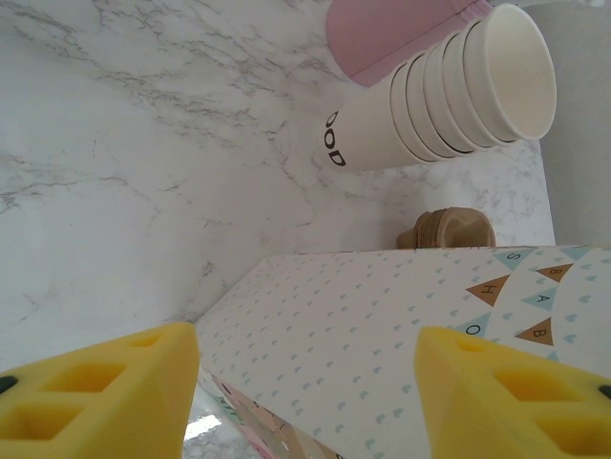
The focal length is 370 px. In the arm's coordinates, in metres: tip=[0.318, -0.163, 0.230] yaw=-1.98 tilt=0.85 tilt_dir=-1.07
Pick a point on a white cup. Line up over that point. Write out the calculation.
White cup: pixel (510, 76)
Where the gripper would land: (140, 298)
Error right in the picture ≈ 0.172 m
Error up in the picture ≈ 0.142 m
Picture right, in the arm's axes = (cos(yaw), sin(yaw)) = (cos(-1.98), sin(-1.98)) = (-0.398, -0.917)
Picture up, in the arm's axes = (-sin(yaw), cos(yaw)) = (0.917, -0.398)
Move = error right × picture right + error up × picture up = 0.172 × (-0.398, -0.917) + 0.142 × (0.917, -0.398) = (0.062, -0.214) m
New position = tip + move = (0.318, -0.163) + (0.062, -0.214) = (0.380, -0.377) m
Distance to move = √(0.062² + (-0.214)²) = 0.223 m
Lined up to begin with (within 0.02 m)? 0.223 ≥ 0.02, so no
